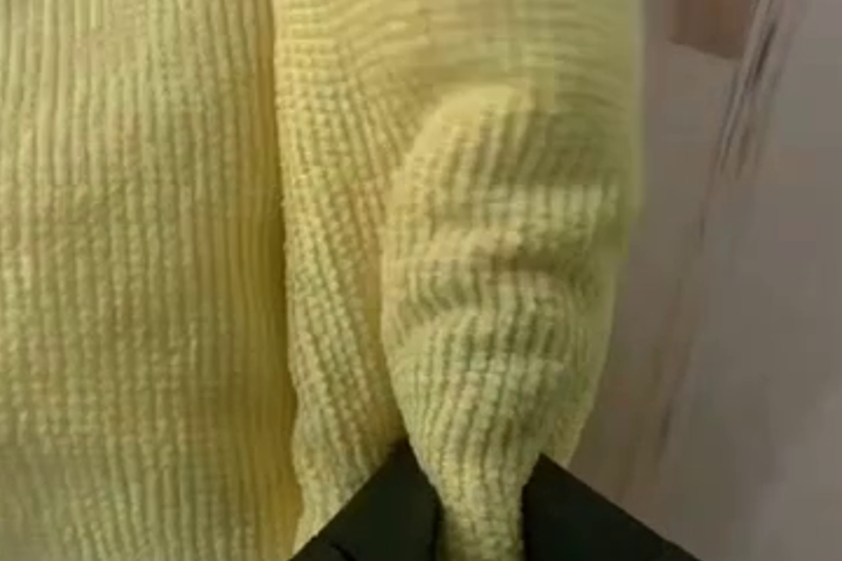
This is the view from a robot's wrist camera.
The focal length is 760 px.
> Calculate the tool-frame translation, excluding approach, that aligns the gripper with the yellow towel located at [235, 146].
Left 3.3 cm, up 4.7 cm
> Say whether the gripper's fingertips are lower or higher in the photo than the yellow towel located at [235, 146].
Lower
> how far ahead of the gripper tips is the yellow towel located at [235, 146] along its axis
Roughly 0.6 cm
